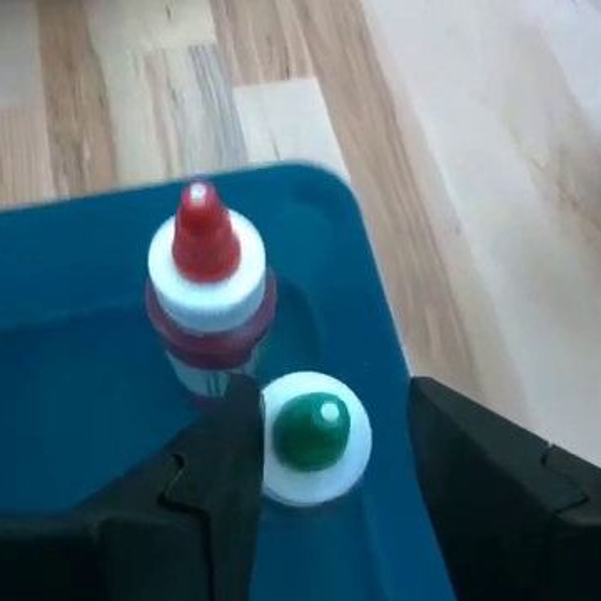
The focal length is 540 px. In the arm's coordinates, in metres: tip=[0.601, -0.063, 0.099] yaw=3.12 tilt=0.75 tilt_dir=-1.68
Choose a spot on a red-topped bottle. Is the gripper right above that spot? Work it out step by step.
Red-topped bottle: at (204, 284)
Where the gripper would land: (338, 395)
Offset right in the image ≈ -0.029 m
Offset up in the image ≈ 0.025 m
Image right, in the arm's axes = (cos(yaw), sin(yaw)) = (cos(3.12), sin(3.12)) = (-1.000, 0.022)
Image up, in the arm's axes = (-sin(yaw), cos(yaw)) = (-0.022, -1.000)
Move = offset right · image right + offset up · image up = -0.029 · (-1.000, 0.022) + 0.025 · (-0.022, -1.000) = (0.028, -0.026) m
Goal = tip + move = (0.601, -0.063) + (0.028, -0.026) = (0.629, -0.089) m
Distance to move = √(0.028² + (-0.026)²) = 0.038 m
Lined up (within 0.02 m)? 0.038 ≥ 0.02, so no
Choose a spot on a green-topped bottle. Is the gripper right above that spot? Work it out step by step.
Green-topped bottle: at (314, 431)
Where the gripper would land: (338, 395)
Offset right in the image ≈ -0.005 m
Offset up in the image ≈ -0.007 m
Image right, in the arm's axes = (cos(yaw), sin(yaw)) = (cos(3.12), sin(3.12)) = (-1.000, 0.022)
Image up, in the arm's axes = (-sin(yaw), cos(yaw)) = (-0.022, -1.000)
Move = offset right · image right + offset up · image up = -0.005 · (-1.000, 0.022) + (-0.007) · (-0.022, -1.000) = (0.005, 0.007) m
Goal = tip + move = (0.601, -0.063) + (0.005, 0.007) = (0.606, -0.056) m
Distance to move = √(0.005² + 0.007²) = 0.009 m
Lined up (within 0.02 m)? 0.009 < 0.02, so yes
